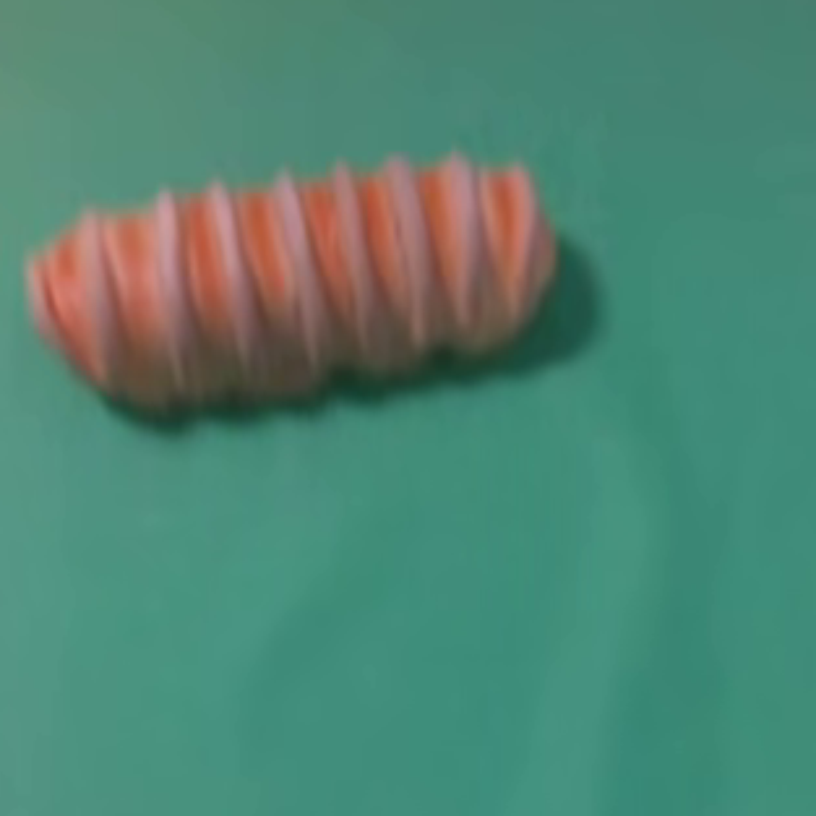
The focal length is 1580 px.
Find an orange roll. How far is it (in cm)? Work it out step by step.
Pixel: (290, 277)
Edge pixels: (38, 323), (557, 248)
Apparent size = sqrt((557 - 38)^2 + (323 - 248)^2) = 524 px
Actual size: about 14.3 cm
Distance = focal length * actual size / apparent size = 1580 * 14.3 / 524 = 43.1 cm
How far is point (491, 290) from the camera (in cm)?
43.4
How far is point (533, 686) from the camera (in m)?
0.40
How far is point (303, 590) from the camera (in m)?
0.42
